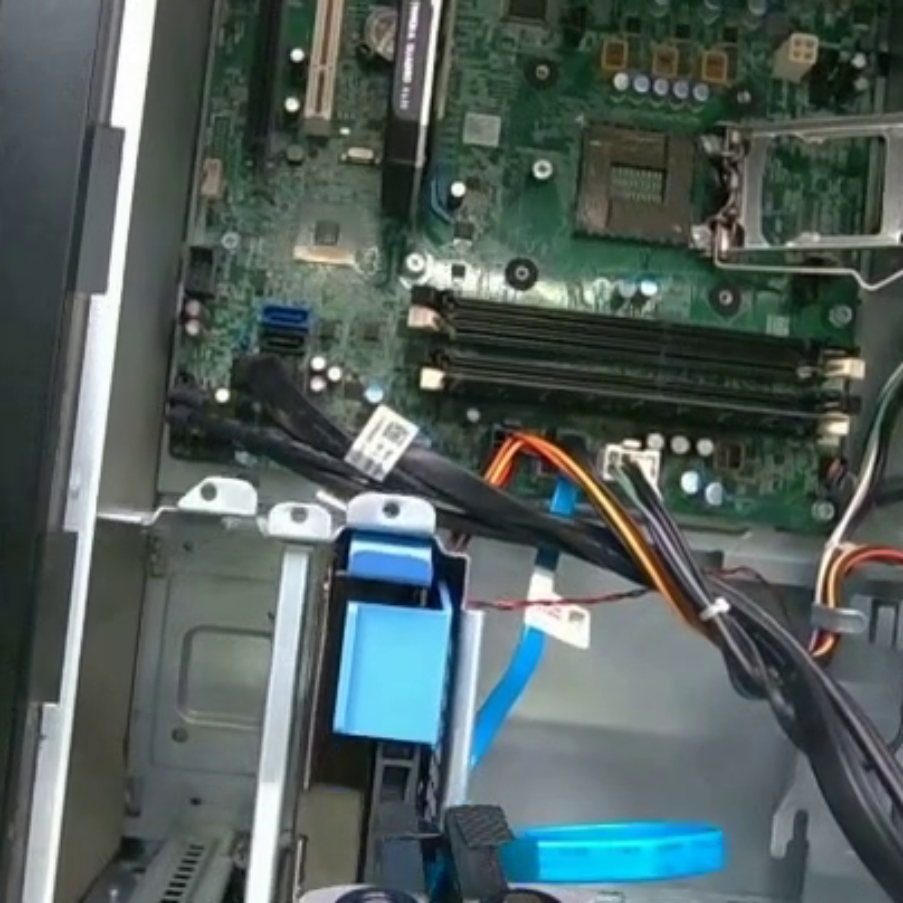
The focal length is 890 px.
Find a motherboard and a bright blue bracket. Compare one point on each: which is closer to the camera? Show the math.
Motherboard: at (483, 206), depth: about 31.8 cm
Bright blue bracket: at (633, 852), depth: about 19.0 cm
Depths: 19.0 < 31.8
Closer: bright blue bracket
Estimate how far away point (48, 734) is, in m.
0.162
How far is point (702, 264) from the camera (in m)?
0.319
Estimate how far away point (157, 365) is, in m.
0.292
